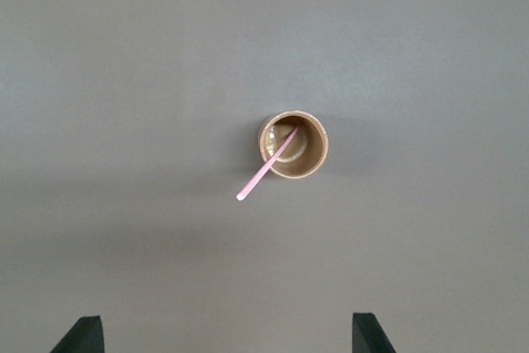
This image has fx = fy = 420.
Q1. What is the Euclidean distance from the gripper fingertips to the pink chopstick at [267, 166], in centimetres?
A1. 33.2 cm

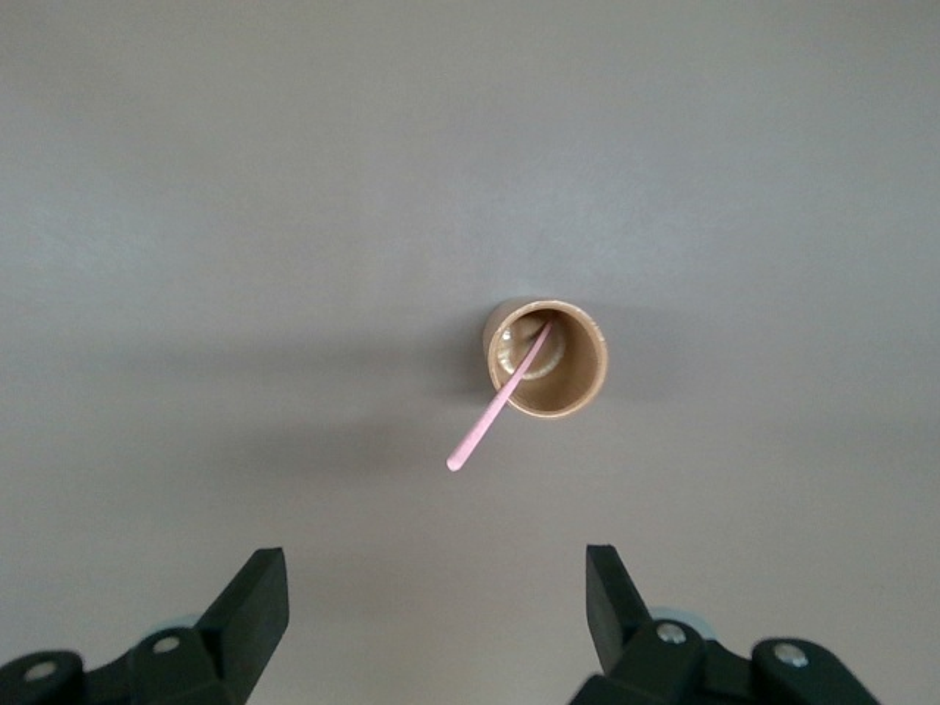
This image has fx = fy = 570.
Q2. What is the Euclidean distance from the gripper fingertips to the orange-brown cup at [563, 381], in centimetres?
A2. 30.1 cm

